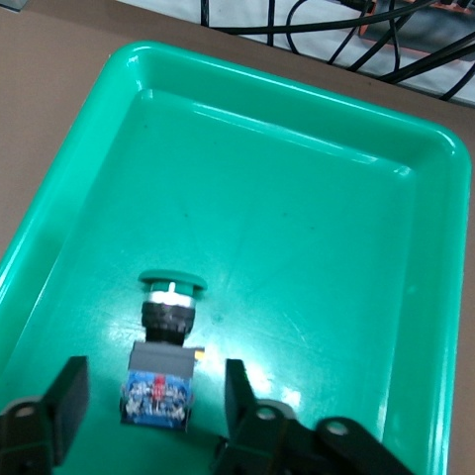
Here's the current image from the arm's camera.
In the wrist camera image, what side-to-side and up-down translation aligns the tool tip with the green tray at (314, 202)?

right: 10.1 cm, then up: 7.3 cm

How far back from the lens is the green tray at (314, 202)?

26.1 cm

